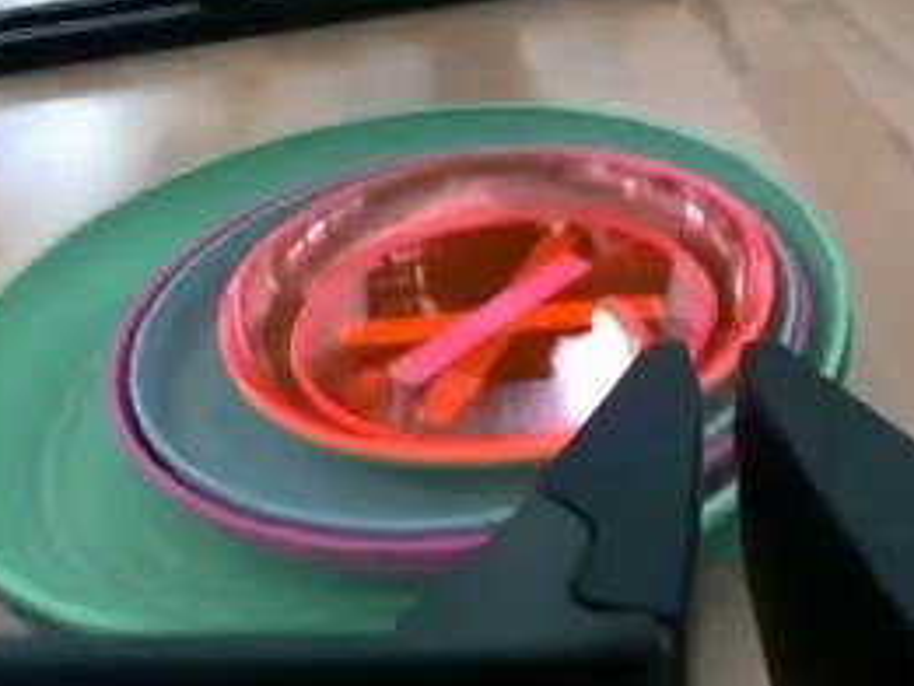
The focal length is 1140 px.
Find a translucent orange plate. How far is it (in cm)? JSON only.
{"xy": [446, 306], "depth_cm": 33.9}
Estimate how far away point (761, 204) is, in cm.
34.9
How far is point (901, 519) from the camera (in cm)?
7.0
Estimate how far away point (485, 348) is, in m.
0.317
